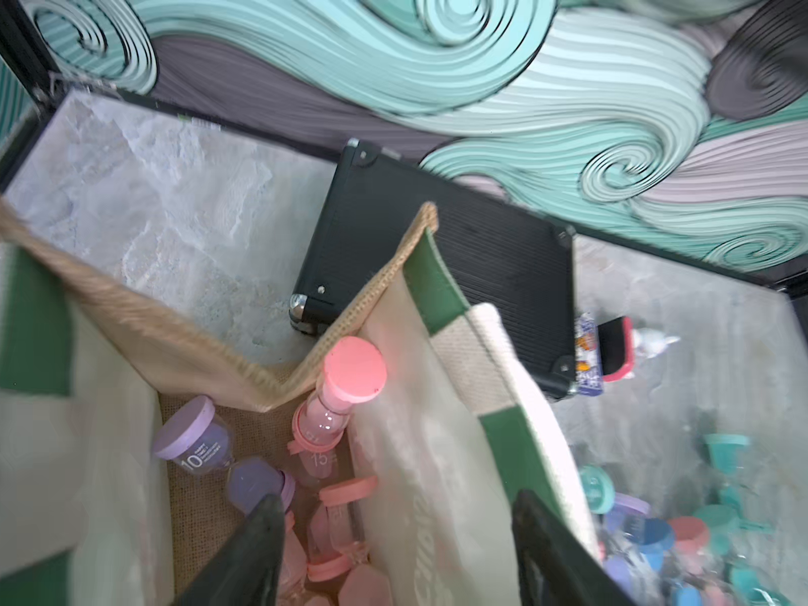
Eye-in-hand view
Input: Placing a thin print of this photo face up on a lightbox and looking down, which side would the canvas bag at x=127, y=324 appear on: left or right?
Output: Left.
Input: In a 1x2 grid whose cells are indexed by increasing x, which cell contains the canvas bag at x=127, y=324, column 0 or column 1?
Output: Column 0.
